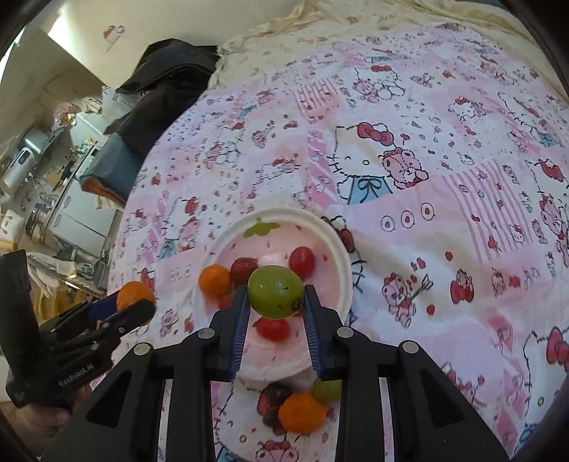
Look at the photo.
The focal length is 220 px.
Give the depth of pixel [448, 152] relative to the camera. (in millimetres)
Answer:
about 181 mm
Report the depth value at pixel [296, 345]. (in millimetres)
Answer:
about 204 mm
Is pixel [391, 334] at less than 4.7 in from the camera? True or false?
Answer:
false
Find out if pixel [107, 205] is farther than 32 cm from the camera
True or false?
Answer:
true
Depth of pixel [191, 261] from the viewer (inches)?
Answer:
about 12 in
